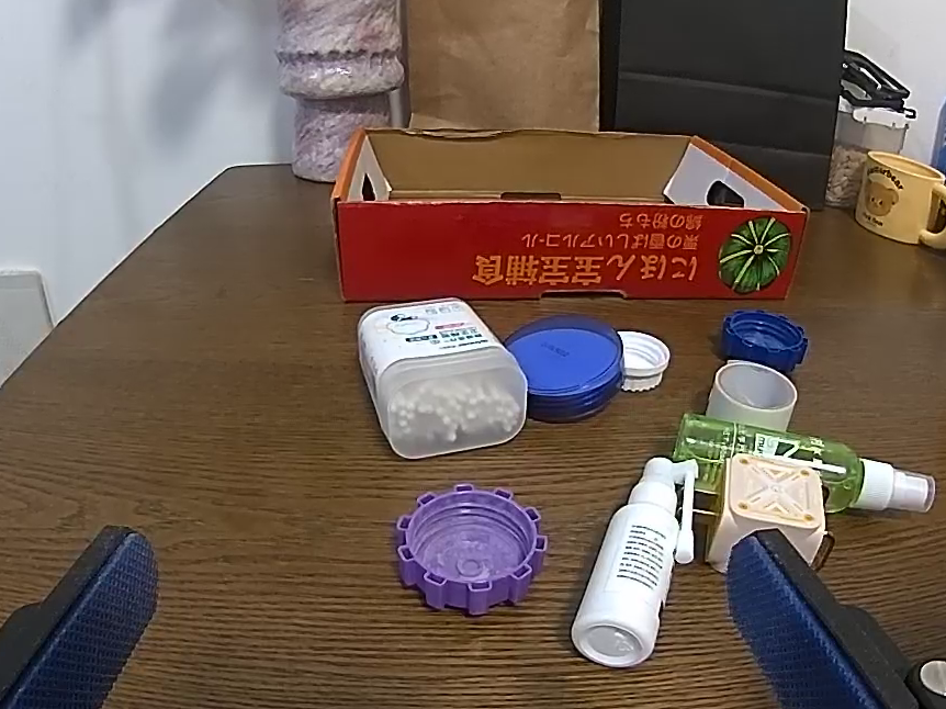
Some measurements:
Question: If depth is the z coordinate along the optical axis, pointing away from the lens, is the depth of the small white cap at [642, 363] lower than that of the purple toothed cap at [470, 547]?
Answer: no

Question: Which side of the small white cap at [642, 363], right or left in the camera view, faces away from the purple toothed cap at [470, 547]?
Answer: right

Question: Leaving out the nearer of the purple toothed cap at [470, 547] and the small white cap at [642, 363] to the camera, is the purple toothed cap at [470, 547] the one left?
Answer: no

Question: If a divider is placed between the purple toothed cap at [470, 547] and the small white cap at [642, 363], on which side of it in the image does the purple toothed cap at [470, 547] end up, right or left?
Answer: left

